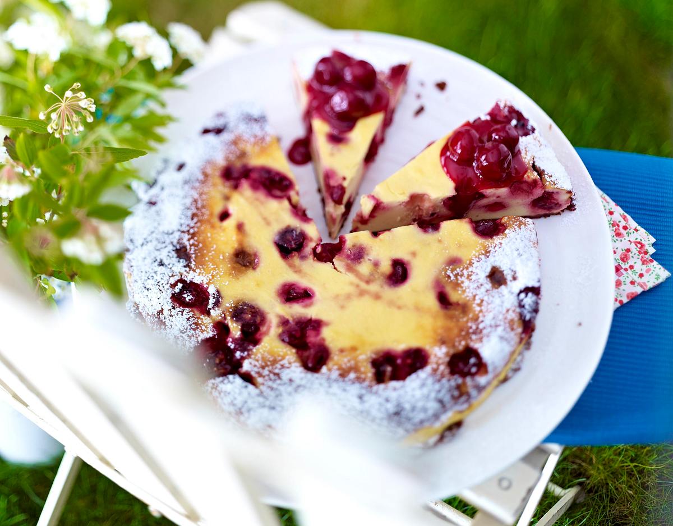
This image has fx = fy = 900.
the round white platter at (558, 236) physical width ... 28.1 centimetres
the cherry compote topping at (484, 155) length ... 7.6 centimetres
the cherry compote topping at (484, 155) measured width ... 5.1 centimetres
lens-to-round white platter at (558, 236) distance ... 55.3 centimetres
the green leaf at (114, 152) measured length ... 3.7 centimetres
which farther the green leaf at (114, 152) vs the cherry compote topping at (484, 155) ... the cherry compote topping
